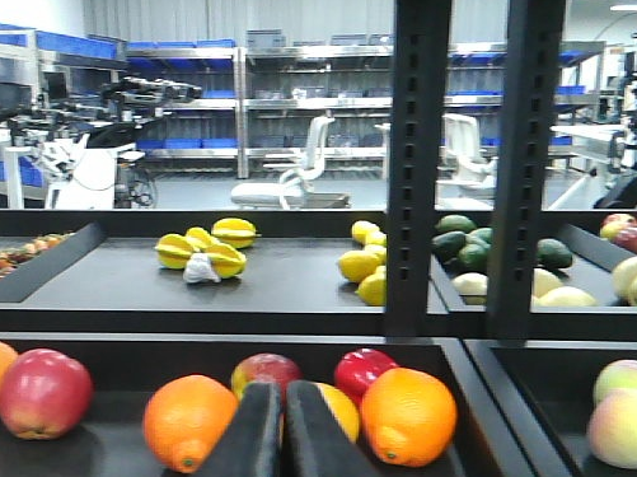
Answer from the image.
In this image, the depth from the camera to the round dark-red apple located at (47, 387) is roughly 65.9 cm.
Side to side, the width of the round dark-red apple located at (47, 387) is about 9.1 cm.
